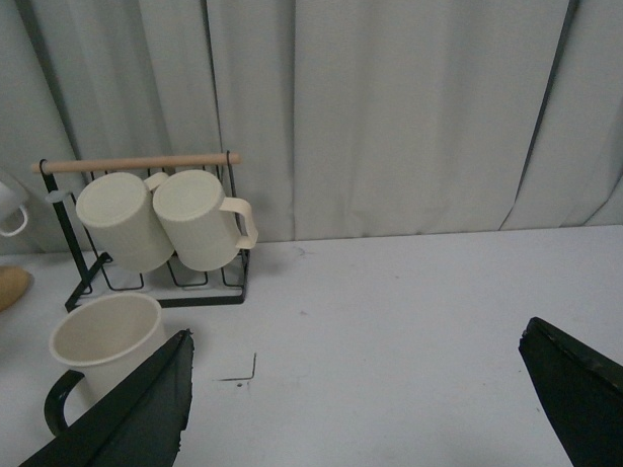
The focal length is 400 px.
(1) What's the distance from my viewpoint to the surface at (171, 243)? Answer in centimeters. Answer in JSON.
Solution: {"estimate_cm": 47.8}
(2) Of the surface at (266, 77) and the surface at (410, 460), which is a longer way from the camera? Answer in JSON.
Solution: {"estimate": "surface at (266, 77)"}
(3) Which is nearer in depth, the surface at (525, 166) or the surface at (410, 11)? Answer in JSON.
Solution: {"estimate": "surface at (410, 11)"}
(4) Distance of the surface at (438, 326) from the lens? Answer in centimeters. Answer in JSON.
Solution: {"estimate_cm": 47.7}
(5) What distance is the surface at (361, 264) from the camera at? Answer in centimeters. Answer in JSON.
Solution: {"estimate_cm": 59.3}
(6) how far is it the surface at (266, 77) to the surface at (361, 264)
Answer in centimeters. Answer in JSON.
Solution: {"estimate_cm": 28.6}
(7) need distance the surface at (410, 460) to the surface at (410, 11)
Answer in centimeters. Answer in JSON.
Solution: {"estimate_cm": 46.4}
